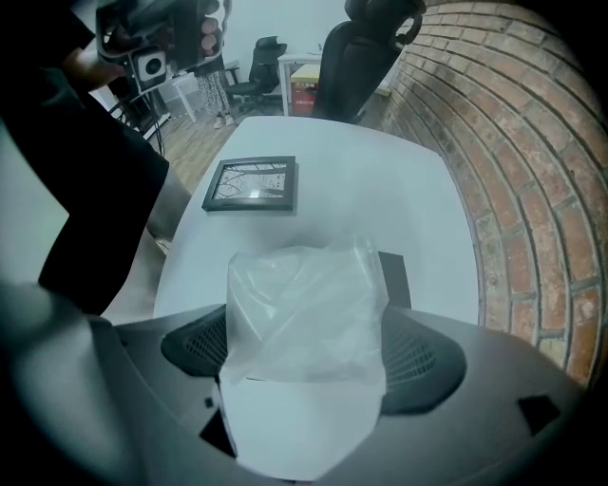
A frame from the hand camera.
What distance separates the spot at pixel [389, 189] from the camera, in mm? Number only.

244

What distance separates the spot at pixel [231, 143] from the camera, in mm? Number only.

292

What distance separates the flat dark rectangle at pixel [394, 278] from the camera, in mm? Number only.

186

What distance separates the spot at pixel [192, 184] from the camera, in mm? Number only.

1219

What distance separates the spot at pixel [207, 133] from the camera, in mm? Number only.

1567

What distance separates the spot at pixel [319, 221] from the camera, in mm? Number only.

221

